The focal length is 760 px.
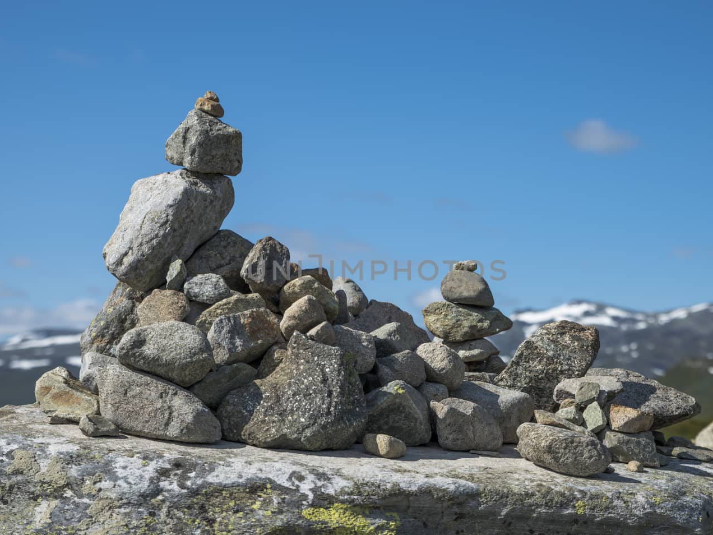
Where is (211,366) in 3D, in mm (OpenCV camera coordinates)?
(-1621, 1104, 8487)

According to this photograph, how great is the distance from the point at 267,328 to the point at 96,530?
291 centimetres

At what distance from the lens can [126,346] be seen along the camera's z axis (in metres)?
8.44

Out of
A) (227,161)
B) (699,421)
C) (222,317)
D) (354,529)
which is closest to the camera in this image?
(354,529)

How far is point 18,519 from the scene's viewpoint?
7165 mm

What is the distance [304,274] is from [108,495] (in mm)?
4185

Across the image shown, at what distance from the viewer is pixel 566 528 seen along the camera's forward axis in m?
7.72

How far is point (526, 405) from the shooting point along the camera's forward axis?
976 cm

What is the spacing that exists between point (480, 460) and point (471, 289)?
3.66m

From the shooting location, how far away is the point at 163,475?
730cm

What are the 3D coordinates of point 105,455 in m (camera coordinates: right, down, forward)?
(-2.48, 1.85, 7.52)

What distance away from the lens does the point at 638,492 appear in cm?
805

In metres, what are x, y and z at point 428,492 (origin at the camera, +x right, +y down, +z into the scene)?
(0.71, 2.20, 7.41)

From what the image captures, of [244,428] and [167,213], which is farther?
[167,213]

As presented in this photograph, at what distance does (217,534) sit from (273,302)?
11.6 feet

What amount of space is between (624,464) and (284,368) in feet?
14.0

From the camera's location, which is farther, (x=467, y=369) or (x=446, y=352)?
(x=467, y=369)

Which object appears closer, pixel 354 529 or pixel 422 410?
pixel 354 529

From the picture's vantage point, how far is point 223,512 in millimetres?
7087

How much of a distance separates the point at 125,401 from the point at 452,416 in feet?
12.2

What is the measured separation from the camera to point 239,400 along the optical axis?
8.53 meters

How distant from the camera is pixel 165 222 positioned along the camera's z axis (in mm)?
10183

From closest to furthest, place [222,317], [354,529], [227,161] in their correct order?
[354,529] < [222,317] < [227,161]
